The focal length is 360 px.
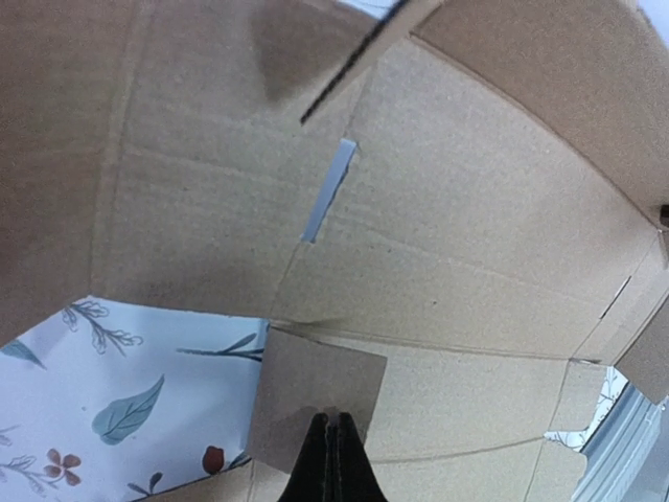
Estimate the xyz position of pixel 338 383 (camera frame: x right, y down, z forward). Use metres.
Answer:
(0.002, 0.039, 0.096)

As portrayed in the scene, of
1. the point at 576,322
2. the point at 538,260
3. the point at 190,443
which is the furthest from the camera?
the point at 576,322

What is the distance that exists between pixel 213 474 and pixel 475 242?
0.387 feet

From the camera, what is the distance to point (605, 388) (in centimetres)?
20.4

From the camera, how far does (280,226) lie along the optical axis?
92 millimetres

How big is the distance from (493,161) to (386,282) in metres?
0.05

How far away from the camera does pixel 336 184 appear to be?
89mm

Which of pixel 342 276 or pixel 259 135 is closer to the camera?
pixel 259 135

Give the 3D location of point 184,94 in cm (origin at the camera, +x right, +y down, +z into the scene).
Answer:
(-3.3, -3.4, 7.0)

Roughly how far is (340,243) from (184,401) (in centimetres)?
7.0

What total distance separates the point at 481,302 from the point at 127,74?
0.13m

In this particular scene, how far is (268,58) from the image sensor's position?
70mm

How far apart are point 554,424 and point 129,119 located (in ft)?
0.81

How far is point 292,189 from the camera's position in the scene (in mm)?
87

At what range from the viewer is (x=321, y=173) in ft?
0.28

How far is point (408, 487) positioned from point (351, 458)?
85mm

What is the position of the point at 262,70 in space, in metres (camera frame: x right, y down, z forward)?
(-0.015, -0.038, 0.071)

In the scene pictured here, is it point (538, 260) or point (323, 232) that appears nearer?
point (323, 232)

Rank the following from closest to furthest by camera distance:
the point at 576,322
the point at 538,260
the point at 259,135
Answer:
the point at 259,135, the point at 538,260, the point at 576,322

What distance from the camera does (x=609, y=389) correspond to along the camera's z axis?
20.7 centimetres

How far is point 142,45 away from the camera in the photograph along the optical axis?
0.06 metres

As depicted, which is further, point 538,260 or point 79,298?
point 538,260

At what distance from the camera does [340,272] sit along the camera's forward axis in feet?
0.34
